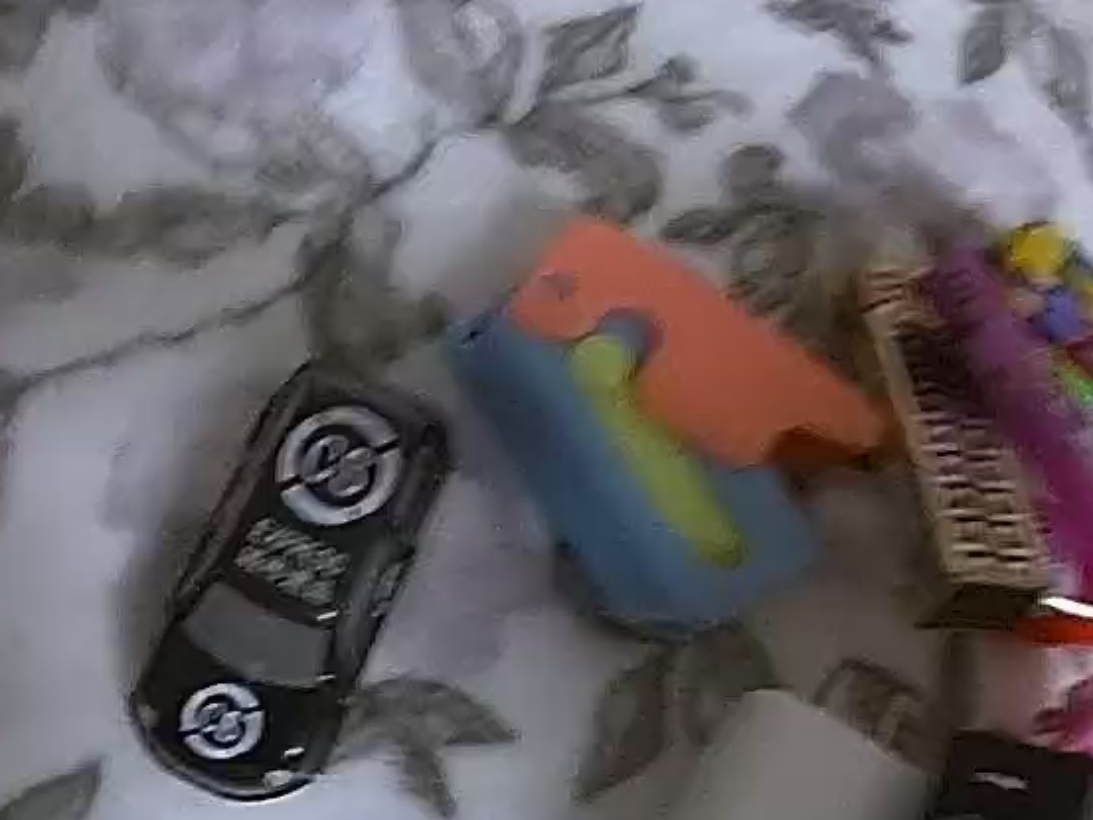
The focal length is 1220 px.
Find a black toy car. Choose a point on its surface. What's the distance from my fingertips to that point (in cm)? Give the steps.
Where the fingertips would meet: pixel (370, 774), depth ≈ 13.1 cm
Black toy car: pixel (291, 579), depth ≈ 17.8 cm
Forward = object depth − fingertip depth = 17.8 − 13.1 = 4.7 cm
Right of the fingertips ≈ -1.2 cm
Down from the fingertips ≈ -1.7 cm
Distance = √(forward² + right² + down²) = √(4.7² + (-1.2)² + (-1.7)²) = 5.1 cm
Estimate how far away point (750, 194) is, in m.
0.239
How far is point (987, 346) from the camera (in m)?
0.196
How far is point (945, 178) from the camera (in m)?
0.248
